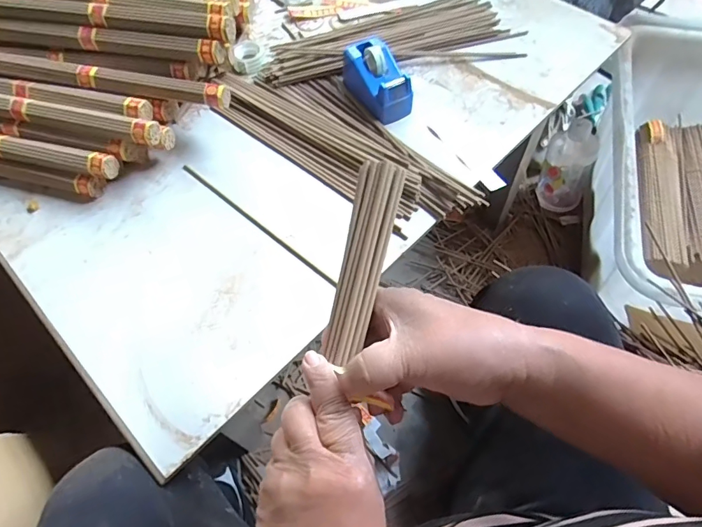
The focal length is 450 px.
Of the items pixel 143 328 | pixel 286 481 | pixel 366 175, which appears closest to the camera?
pixel 286 481

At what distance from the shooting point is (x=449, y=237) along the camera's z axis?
976mm

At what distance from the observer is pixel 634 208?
0.63m

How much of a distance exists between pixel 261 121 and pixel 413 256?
0.50m

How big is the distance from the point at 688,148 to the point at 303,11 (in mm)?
742

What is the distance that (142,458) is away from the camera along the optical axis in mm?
380

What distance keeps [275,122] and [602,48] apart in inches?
18.04

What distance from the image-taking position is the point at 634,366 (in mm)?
248

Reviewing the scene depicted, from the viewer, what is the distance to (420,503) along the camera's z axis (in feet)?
2.42

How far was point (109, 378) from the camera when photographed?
0.41 m

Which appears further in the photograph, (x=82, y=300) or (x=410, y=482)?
(x=410, y=482)

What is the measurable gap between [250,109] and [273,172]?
107mm

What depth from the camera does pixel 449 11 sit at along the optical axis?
2.147 feet

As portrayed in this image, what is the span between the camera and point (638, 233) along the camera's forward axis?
0.61m

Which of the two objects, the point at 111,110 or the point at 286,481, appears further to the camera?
the point at 111,110

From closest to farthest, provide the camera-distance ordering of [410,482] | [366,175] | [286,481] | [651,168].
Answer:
[286,481] < [366,175] < [410,482] < [651,168]

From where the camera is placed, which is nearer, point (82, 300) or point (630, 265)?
point (82, 300)

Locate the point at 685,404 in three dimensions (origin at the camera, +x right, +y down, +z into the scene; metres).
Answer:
(0.178, 0.075, 0.243)

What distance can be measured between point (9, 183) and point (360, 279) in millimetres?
492

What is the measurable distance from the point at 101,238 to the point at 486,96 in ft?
1.63

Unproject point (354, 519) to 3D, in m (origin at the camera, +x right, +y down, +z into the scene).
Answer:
(0.002, 0.126, 0.220)

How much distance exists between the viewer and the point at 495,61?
24.09 inches

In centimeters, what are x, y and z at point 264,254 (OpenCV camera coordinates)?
(-9.2, -0.9, 46.9)
